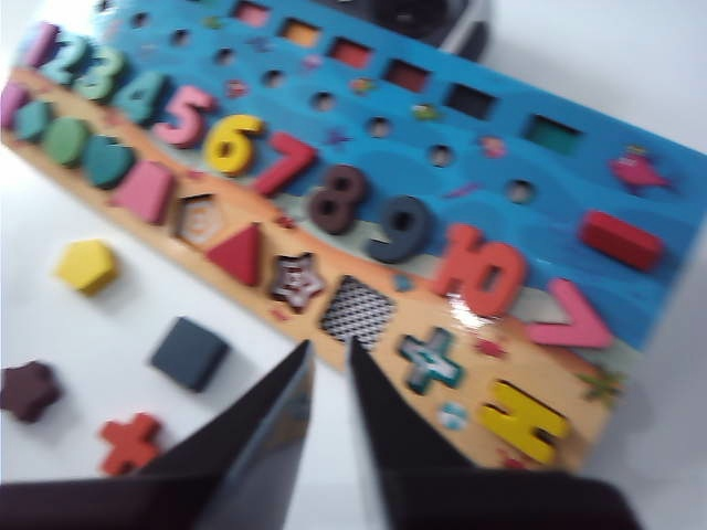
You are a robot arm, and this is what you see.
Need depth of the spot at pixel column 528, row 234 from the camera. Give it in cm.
24.7
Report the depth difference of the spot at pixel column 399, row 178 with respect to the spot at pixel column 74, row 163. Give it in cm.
-6.5
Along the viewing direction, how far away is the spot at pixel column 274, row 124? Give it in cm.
30.5
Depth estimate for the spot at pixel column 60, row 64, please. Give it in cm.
36.2
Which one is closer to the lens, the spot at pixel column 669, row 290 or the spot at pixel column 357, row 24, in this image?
spot at pixel column 669, row 290
